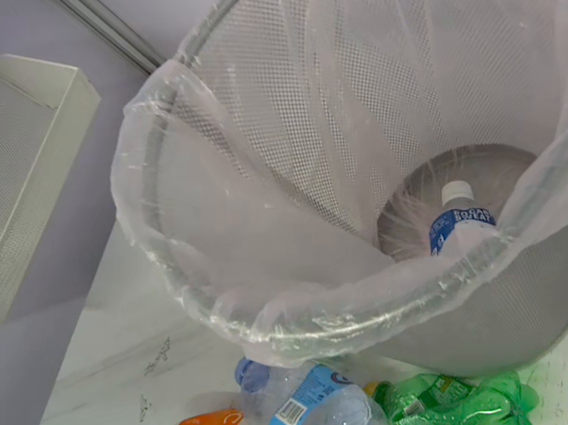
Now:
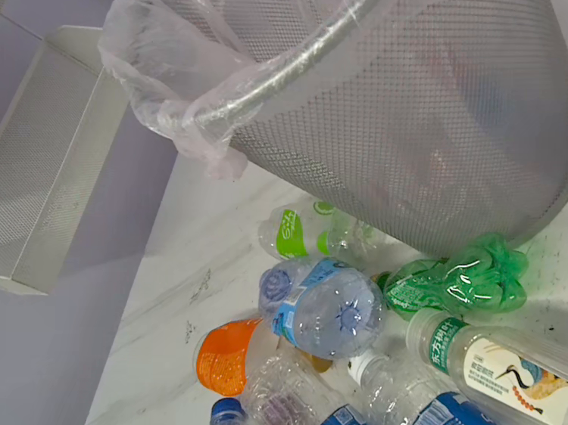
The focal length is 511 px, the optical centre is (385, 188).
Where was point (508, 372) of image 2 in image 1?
out of view
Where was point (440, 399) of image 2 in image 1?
out of view
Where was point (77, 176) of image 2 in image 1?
[22, 237]
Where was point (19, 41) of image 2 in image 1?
out of view
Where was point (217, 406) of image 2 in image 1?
out of view
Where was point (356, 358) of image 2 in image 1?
out of view
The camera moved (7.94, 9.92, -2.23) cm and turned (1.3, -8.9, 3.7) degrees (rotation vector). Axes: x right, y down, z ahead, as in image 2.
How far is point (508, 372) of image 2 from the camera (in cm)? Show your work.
Same point in image 1: out of view, so can't triangulate
Depth by eye ≈ 33.2 cm
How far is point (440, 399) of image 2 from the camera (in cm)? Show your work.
Same point in image 1: out of view, so can't triangulate
Depth by eye ≈ 36.7 cm
